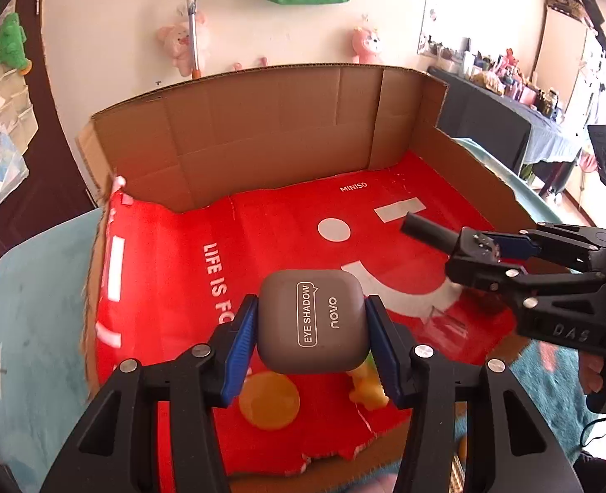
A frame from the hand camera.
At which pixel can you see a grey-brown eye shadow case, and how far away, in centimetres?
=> 311,322, 10.1 centimeters
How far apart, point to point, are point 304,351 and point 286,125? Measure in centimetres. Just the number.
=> 20.7
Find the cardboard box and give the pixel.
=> 271,137
